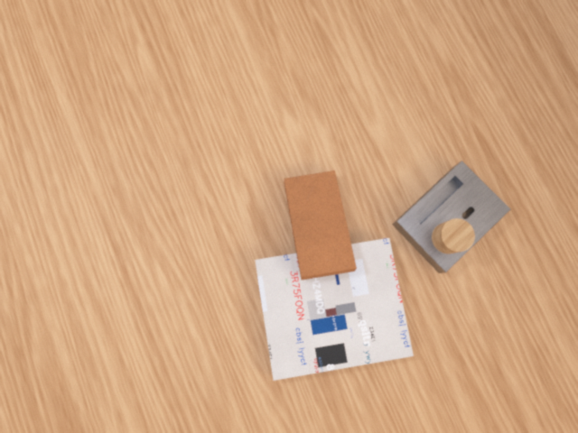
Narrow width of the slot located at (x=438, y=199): 11 mm
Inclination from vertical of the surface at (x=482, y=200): 90°
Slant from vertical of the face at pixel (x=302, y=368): 90°
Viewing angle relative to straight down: 9°
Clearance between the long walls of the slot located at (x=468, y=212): 6 mm
